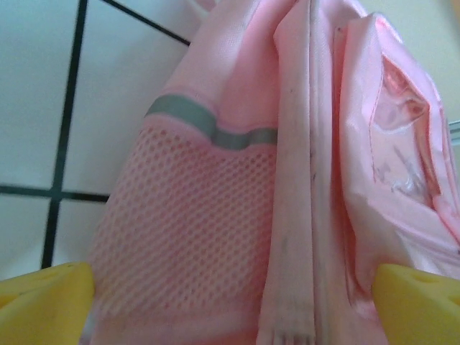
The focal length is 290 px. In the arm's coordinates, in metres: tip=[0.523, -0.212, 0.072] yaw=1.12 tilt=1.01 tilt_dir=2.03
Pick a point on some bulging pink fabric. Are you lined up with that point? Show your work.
Bulging pink fabric: at (290, 169)
Where the gripper would land if it went straight down: (209, 275)
Gap right in the picture ≈ 0.012 m
Gap up in the picture ≈ 0.036 m
Picture right, in the arm's axes = (cos(yaw), sin(yaw)) = (cos(1.12), sin(1.12)) = (0.436, 0.900)
Picture up, in the arm's axes = (-sin(yaw), cos(yaw)) = (-0.900, 0.436)
Move = gap right × picture right + gap up × picture up = 0.012 × (0.436, 0.900) + 0.036 × (-0.900, 0.436) = (-0.027, 0.026) m
Target = tip + move = (0.523, -0.212) + (-0.027, 0.026) = (0.496, -0.186) m
Distance to move = √((-0.027)² + 0.026²) = 0.037 m
Lined up (within 0.02 m)? 0.037 ≥ 0.02, so no
